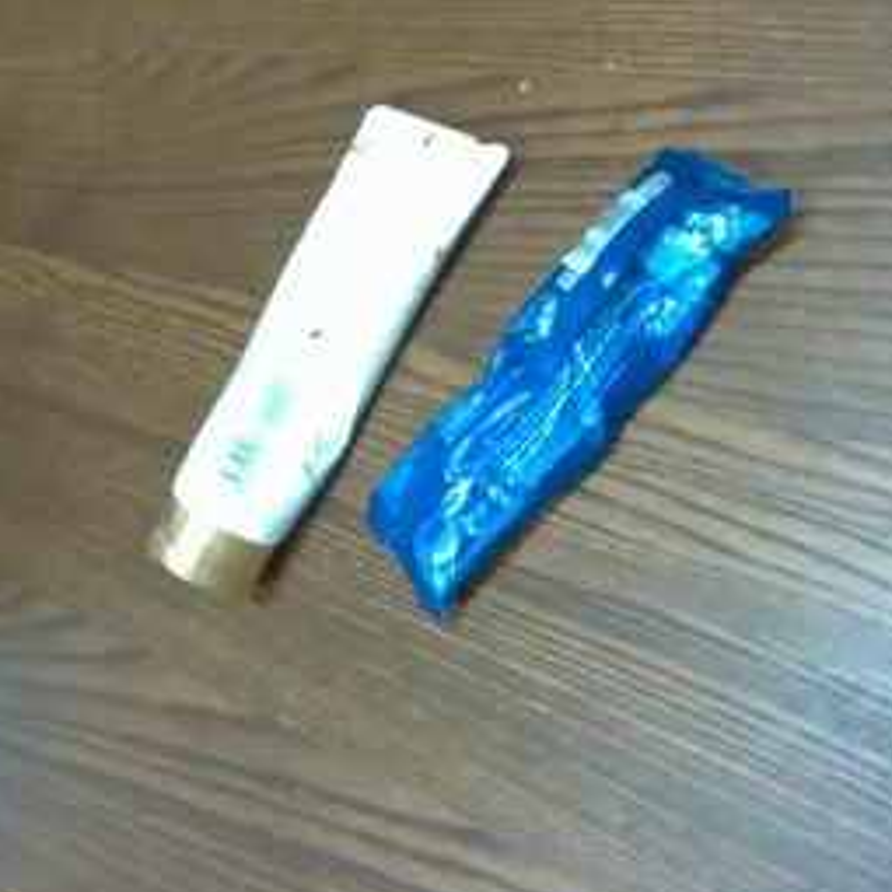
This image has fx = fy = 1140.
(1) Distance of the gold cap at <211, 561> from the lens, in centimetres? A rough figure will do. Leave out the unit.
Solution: 45
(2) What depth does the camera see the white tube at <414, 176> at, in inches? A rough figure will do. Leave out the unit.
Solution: 19
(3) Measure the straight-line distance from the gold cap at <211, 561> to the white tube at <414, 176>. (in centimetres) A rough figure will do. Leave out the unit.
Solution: 18
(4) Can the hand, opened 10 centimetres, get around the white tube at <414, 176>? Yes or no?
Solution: yes
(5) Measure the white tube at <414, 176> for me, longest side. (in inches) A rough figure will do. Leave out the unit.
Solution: 8
